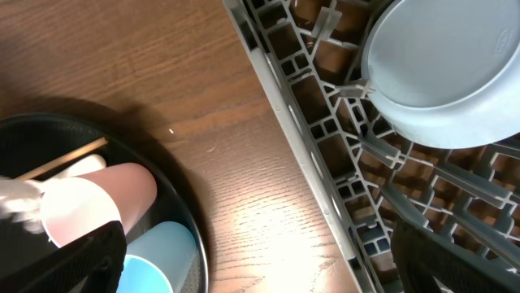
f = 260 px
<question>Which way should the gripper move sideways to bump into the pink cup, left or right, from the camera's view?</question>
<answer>left</answer>
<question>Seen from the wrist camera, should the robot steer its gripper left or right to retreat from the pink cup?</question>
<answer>right</answer>
